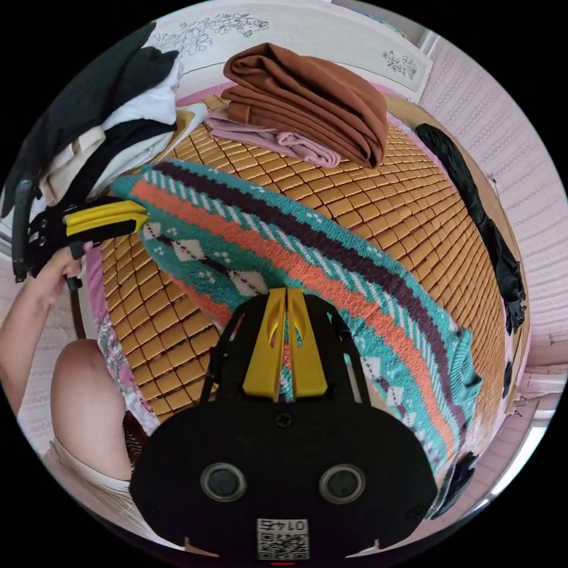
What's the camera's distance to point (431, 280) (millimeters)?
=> Maybe 193 millimeters.
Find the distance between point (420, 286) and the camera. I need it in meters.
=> Roughly 0.174 meters from the viewpoint.
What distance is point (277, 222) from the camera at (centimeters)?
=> Maybe 17.2 centimeters.
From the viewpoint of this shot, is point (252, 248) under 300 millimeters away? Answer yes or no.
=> Yes.
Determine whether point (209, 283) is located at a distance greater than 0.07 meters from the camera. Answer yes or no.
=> Yes.
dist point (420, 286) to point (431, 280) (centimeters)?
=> My estimate is 4.9 centimeters.
